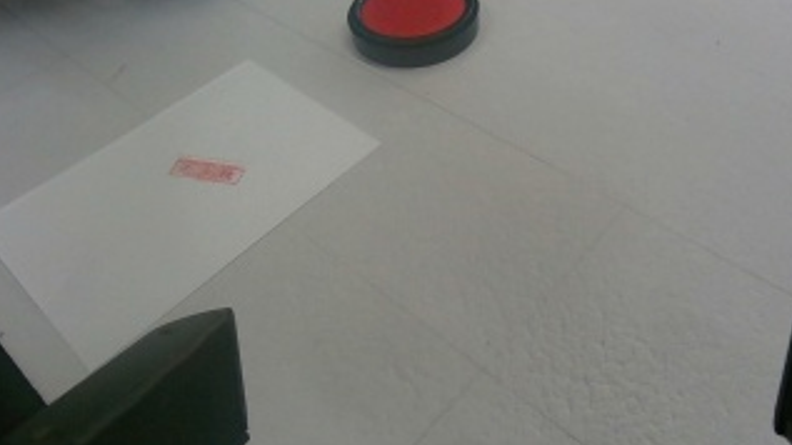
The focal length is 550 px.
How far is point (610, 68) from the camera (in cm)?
26.5
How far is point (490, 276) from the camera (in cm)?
20.7
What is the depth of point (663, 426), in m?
0.173
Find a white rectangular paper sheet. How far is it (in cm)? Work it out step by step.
Location: (123, 233)
Edge pixels: (33, 299), (295, 91)
Span in the image = √((295 − 33)² + (299 − 91)²) = 335 px
True span ≈ 14.7 cm
Distance = focal length × true span ÷ span in the image = 550 × 14.7 ÷ 335 = 24.1 cm
